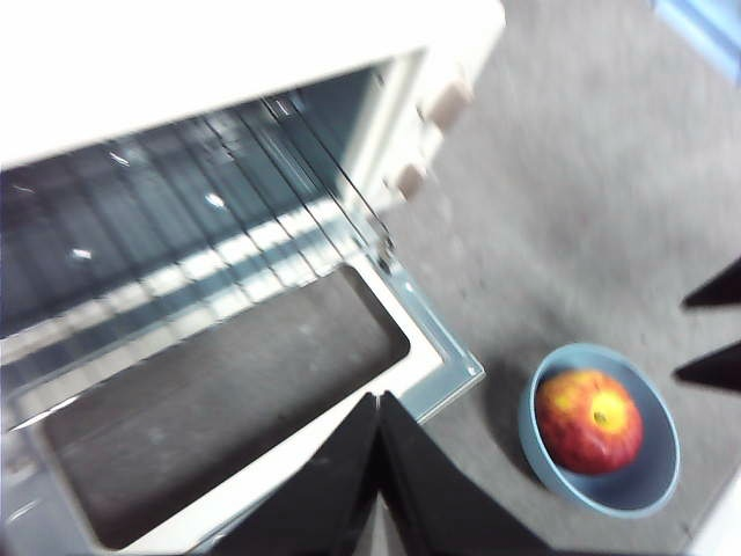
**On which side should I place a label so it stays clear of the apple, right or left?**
left

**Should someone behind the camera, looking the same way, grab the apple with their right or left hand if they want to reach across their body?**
left

